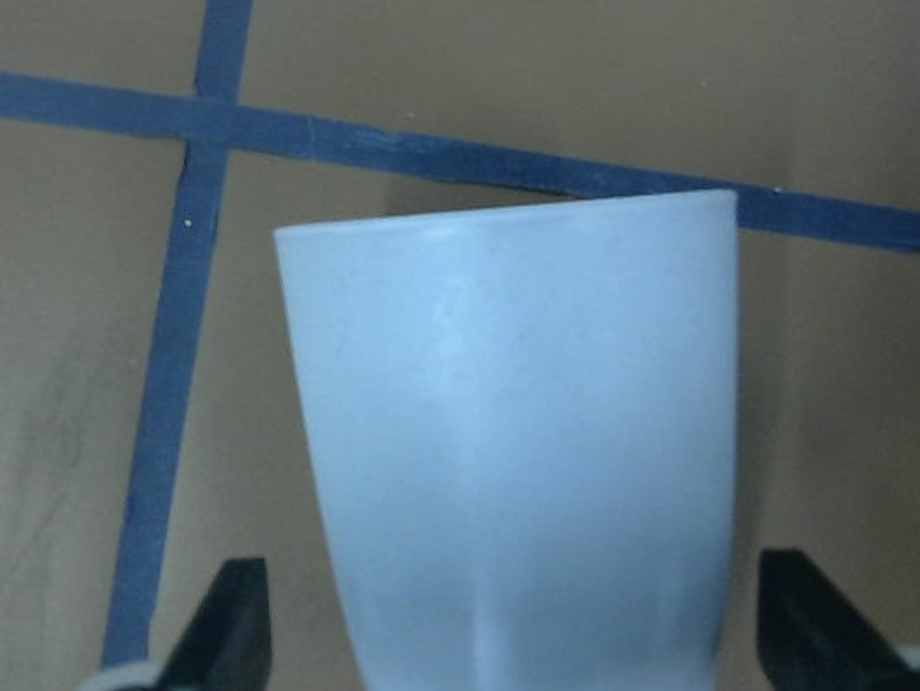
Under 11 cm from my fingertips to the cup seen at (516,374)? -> Yes
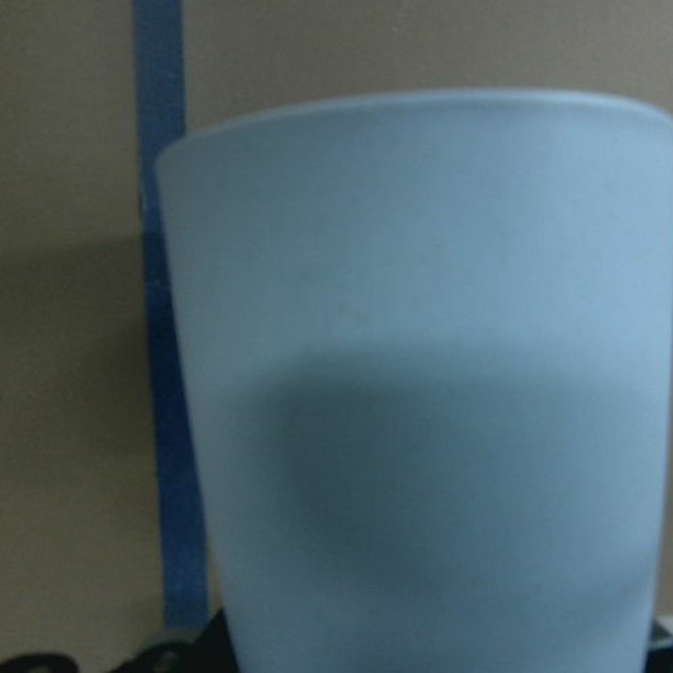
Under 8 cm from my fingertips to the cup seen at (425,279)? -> No
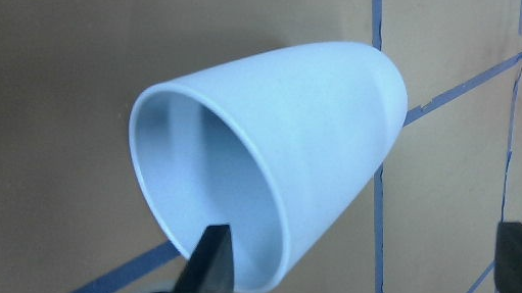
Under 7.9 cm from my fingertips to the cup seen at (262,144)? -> Yes
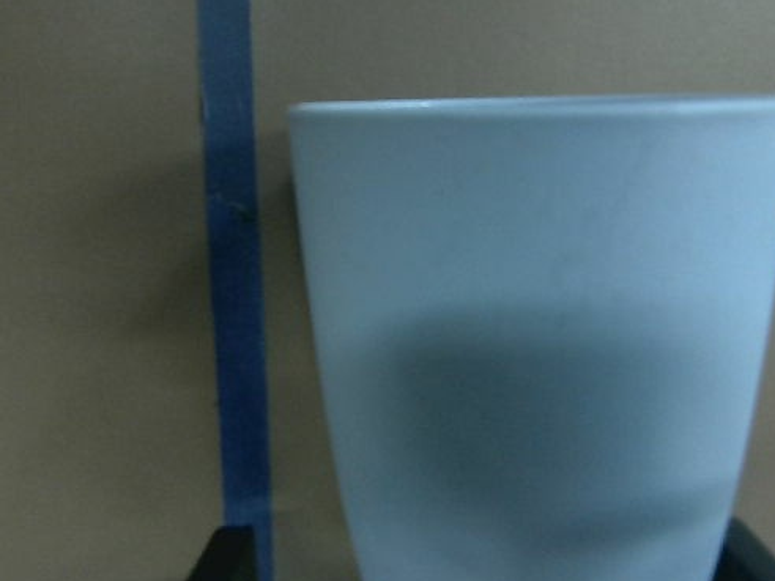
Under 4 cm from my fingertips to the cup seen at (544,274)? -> No
